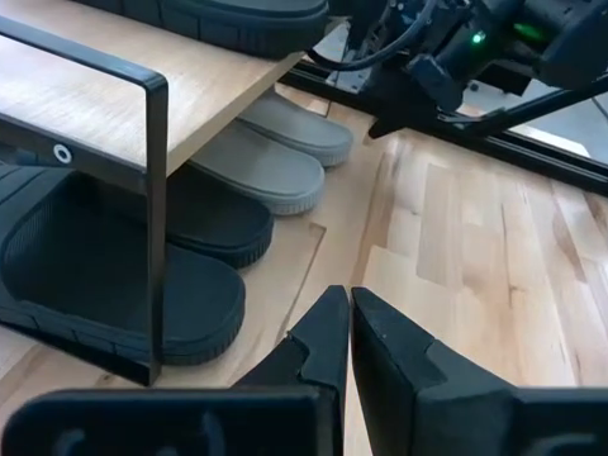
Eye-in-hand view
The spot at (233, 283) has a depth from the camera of 29 cm.
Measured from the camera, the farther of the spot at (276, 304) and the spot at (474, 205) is the spot at (474, 205).
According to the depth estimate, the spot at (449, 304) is 39 cm from the camera.
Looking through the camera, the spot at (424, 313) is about 37 cm away.
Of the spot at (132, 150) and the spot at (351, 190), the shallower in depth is the spot at (132, 150).
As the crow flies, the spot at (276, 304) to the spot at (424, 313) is 14 cm.
